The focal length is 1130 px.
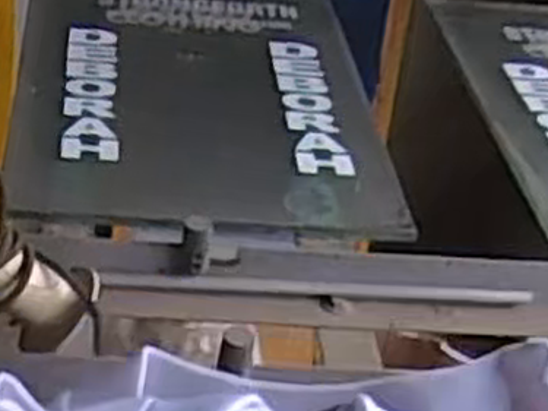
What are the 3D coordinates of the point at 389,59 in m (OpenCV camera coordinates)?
(0.239, -0.305, 2.411)

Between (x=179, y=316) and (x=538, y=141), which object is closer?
(x=179, y=316)

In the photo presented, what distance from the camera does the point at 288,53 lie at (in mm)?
1502

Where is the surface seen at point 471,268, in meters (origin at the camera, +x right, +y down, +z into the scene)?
(0.185, 0.059, 1.087)

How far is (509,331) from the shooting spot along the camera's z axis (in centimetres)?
106.2

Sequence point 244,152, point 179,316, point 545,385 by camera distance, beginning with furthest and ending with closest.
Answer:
1. point 244,152
2. point 179,316
3. point 545,385

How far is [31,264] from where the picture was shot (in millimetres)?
909

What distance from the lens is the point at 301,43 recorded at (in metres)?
1.531

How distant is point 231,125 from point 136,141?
0.120m

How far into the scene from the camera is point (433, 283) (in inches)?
42.29

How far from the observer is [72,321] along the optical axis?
3.030 ft

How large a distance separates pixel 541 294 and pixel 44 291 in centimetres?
47.8

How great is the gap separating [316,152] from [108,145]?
0.755ft

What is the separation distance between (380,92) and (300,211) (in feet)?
4.263

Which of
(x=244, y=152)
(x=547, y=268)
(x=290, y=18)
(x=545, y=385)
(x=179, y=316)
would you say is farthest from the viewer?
(x=290, y=18)

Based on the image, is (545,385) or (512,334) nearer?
(545,385)

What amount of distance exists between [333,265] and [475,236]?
57.1cm

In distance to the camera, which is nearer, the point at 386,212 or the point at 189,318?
the point at 189,318

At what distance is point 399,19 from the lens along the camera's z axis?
2.386 meters

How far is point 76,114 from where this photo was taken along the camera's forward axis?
4.211ft

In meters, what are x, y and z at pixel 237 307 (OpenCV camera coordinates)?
(-0.032, 0.091, 1.006)

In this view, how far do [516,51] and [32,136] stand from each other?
2.394 feet

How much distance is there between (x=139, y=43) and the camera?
4.823 ft
